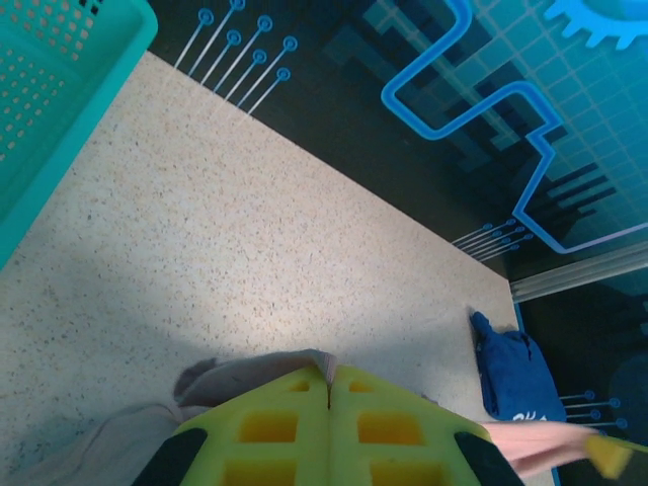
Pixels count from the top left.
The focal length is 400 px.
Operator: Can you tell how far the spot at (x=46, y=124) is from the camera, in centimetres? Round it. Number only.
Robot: 36
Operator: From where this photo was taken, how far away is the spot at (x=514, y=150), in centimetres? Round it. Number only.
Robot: 61
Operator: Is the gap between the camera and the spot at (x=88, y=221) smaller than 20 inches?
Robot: Yep.
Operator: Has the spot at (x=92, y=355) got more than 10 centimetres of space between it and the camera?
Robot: Yep.
